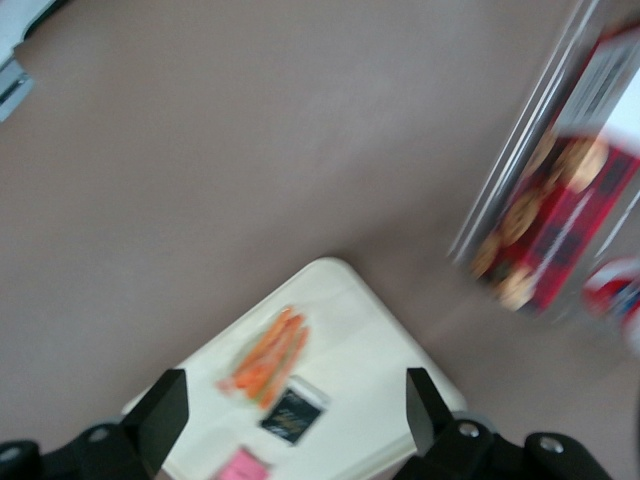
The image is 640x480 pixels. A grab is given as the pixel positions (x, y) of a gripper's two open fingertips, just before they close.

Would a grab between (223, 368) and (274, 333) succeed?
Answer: No

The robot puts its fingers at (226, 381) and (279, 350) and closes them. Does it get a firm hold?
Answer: Yes

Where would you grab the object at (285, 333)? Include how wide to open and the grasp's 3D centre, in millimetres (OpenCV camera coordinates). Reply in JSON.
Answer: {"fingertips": [[238, 345], [282, 401]], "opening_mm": 75, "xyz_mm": [-65, 136, 391]}

